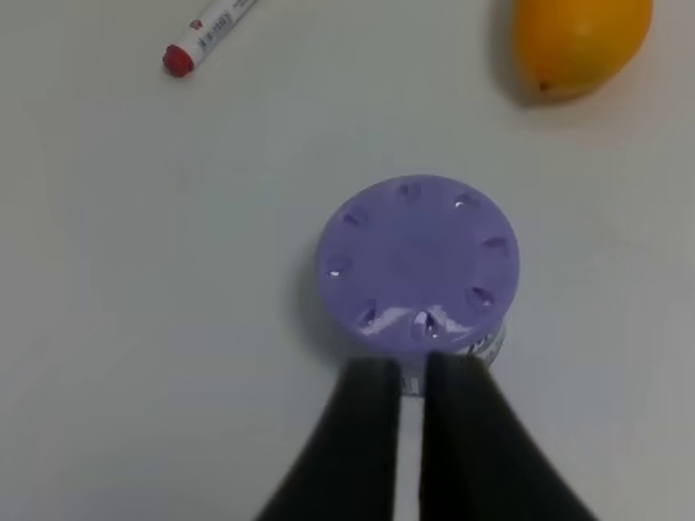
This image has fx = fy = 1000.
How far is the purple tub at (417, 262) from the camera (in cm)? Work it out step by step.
Physical size ≈ 7.3 cm
Edges: (331, 321), (514, 235)
Size in the image = √((514 − 331)² + (321 − 235)²) = 202 px
Depth = focal length × physical size ÷ size in the image = 1000 × 7.3 ÷ 202 = 36.1 cm
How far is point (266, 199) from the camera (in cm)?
44.2
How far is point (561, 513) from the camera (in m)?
0.085
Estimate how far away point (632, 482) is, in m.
0.355
